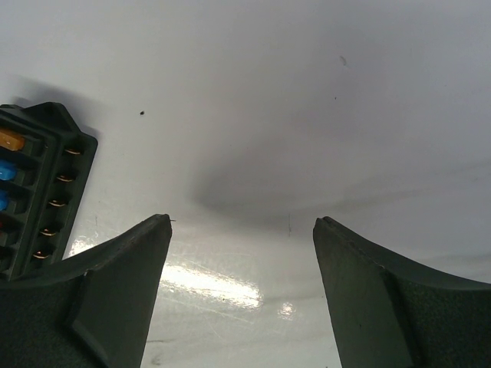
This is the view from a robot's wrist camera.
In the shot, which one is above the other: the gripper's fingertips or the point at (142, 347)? the gripper's fingertips
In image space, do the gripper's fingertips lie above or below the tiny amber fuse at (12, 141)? below
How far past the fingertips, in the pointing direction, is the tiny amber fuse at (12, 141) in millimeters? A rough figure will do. 20 mm
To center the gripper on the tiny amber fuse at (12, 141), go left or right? left
